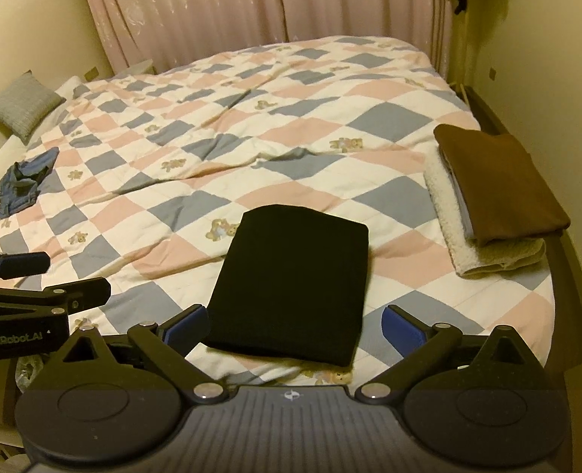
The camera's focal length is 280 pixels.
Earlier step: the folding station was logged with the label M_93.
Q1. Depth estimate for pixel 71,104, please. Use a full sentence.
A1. Pixel 71,104 appears at a camera distance of 109.7 cm.

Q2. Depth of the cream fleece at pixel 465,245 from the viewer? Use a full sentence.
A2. From the lens, the cream fleece at pixel 465,245 is about 40.8 cm away.

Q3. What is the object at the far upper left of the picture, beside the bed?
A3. It is a grey cushion.

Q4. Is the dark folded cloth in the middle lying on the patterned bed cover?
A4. Yes, the dark folded cloth is lying on the patterned bed cover.

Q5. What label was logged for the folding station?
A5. M_93

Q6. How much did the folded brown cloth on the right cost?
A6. Can't tell from the photo.

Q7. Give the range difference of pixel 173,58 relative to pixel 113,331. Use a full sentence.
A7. The depth of pixel 173,58 exceeds that of pixel 113,331 by 128.5 cm.

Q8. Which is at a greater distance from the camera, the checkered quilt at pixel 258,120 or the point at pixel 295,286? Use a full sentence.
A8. Between the checkered quilt at pixel 258,120 and the point at pixel 295,286, the more distant from the lens is the checkered quilt.

